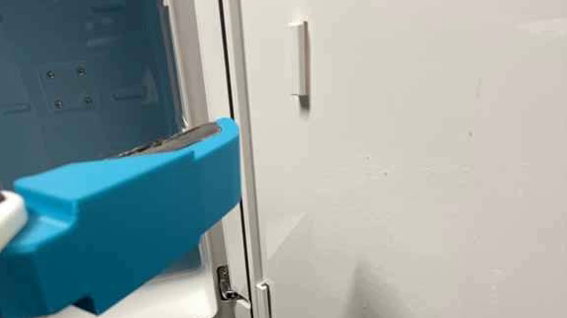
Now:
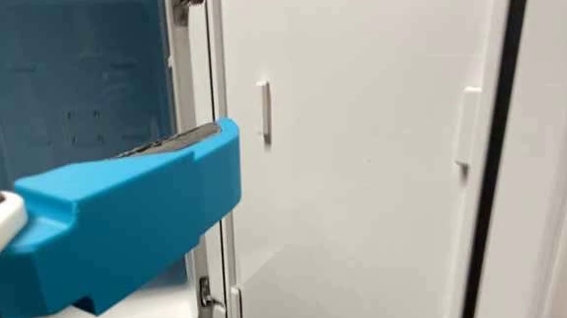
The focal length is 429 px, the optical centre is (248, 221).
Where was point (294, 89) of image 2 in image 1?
[346, 28]
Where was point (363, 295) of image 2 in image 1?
[443, 309]
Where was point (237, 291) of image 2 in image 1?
[265, 287]
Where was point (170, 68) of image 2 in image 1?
[166, 7]
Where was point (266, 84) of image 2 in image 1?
[303, 24]
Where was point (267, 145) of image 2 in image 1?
[304, 109]
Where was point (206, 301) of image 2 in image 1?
[226, 294]
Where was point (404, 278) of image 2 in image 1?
[512, 296]
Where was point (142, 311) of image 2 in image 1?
[152, 303]
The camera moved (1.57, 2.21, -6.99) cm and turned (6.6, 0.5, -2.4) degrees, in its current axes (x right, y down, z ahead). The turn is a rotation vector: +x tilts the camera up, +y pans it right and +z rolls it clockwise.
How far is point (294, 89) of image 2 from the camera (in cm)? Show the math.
In image 1: (346, 28)
Lens distortion: small
Without the rotation = (346, 28) rotated by (-6.6, -0.5, 2.4) degrees = (345, 89)
Parallax in x = 345 - 294 = 51 px
Pixels from centre = 345 - 248 = 97 px
Depth = (focal length · move right - pixels from centre · move ahead) / parallax = (429 · 1.57 - 97 · (-6.99)) / 51 = (673.53 - (-678.03)) / 51 = 1351.56 / 51 = 26.5 cm
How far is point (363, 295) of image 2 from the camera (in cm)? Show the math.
In image 1: (443, 309)
Lens distortion: small
Without the rotation = (443, 309) rotated by (-6.6, -0.5, 2.4) degrees = (440, 370)
Parallax in x = 440 - 363 = 77 px
Pixels from centre = 440 - 248 = 192 px
Depth = (focal length · move right - pixels from centre · move ahead) / parallax = (429 · 1.57 - 192 · (-6.99)) / 77 = (673.53 - (-1342.08)) / 77 = 2015.61 / 77 = 26.2 cm
